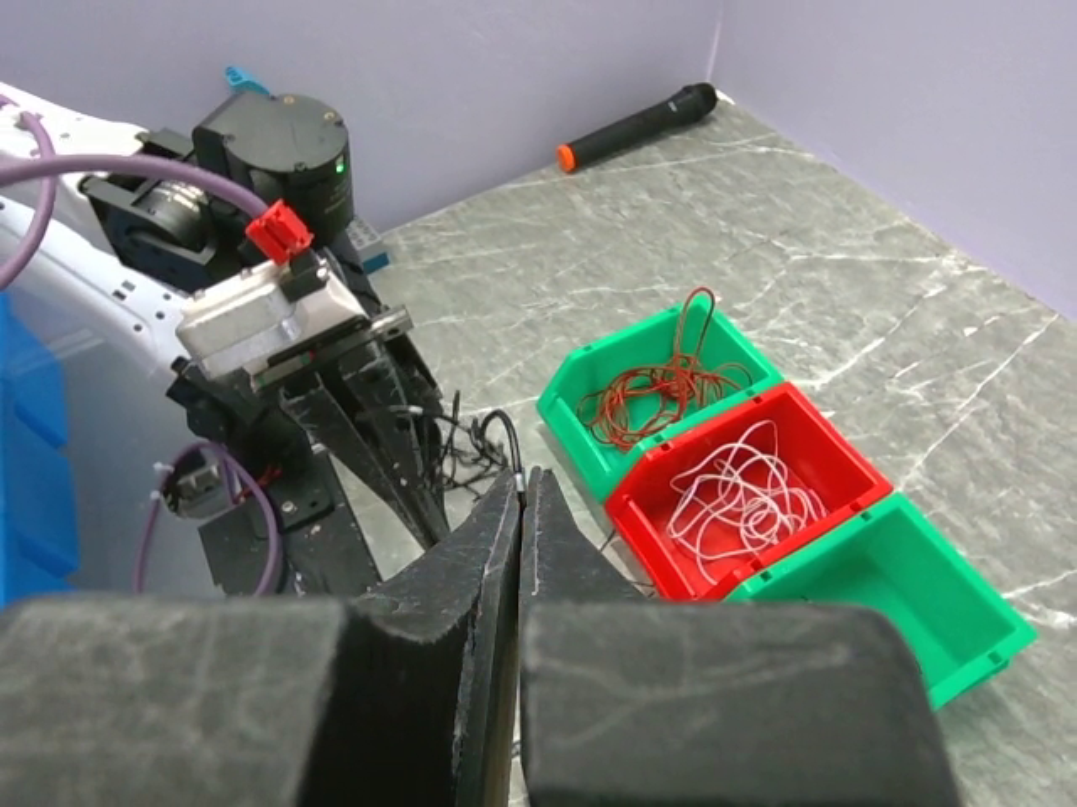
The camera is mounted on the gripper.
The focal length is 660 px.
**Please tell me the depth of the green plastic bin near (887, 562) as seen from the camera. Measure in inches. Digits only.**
19.8

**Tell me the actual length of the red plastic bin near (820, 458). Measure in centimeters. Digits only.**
18.2

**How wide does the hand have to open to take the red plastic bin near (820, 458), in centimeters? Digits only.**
11.9

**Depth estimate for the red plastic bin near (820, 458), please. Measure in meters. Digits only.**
0.532

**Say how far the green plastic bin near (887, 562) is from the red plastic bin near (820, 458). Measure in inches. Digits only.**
3.6

